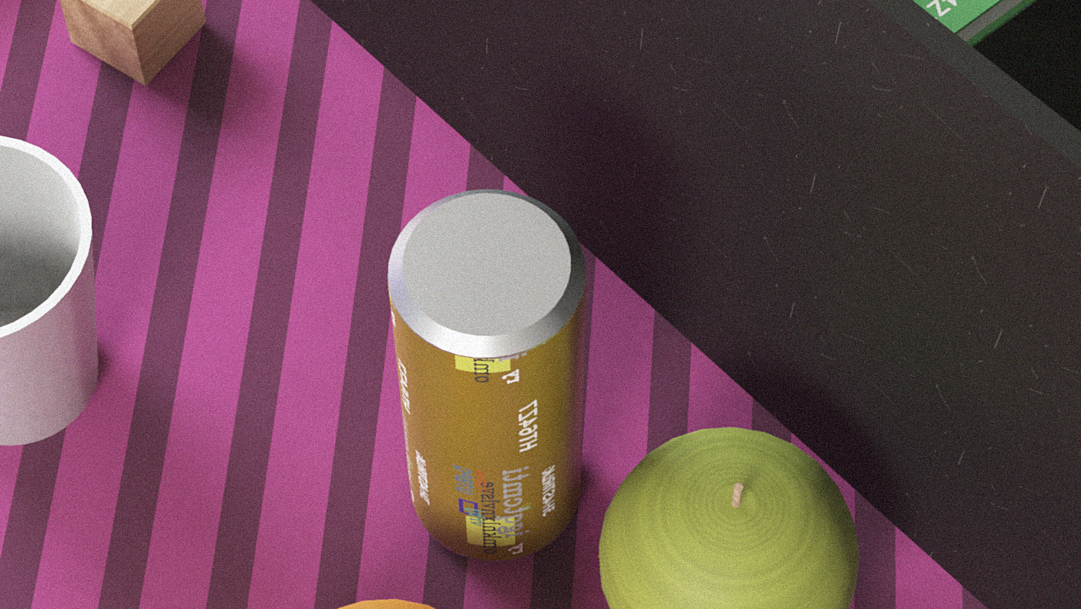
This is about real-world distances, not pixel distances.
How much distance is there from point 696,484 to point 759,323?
7.4cm

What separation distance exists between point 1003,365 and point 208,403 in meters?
0.27

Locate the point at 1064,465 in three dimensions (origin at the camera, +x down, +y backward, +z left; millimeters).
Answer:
(43, -652, -140)

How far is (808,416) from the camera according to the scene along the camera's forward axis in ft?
2.48

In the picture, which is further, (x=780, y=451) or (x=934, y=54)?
(x=780, y=451)

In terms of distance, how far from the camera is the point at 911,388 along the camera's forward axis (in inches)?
27.27

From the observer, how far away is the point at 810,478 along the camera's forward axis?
0.70 meters

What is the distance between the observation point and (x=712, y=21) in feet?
2.14

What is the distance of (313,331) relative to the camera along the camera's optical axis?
0.79 metres

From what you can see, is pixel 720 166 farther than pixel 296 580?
No

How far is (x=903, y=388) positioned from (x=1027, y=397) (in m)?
0.06

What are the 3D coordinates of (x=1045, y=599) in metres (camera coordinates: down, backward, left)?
(0.086, -0.709, -0.147)

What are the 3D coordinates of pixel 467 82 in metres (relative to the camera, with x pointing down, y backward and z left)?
(-0.073, -0.802, 0.024)

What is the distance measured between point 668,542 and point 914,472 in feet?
0.29

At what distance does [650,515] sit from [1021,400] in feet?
0.36

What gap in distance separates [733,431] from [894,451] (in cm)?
5.3

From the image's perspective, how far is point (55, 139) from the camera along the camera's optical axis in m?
0.83

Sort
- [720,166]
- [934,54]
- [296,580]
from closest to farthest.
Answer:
[934,54], [720,166], [296,580]

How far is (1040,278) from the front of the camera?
60.4cm

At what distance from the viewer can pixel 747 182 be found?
2.273ft

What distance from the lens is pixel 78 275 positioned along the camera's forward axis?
27.92 inches

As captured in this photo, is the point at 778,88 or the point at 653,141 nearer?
the point at 778,88

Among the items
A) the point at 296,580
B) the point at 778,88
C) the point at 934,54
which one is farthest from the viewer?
the point at 296,580
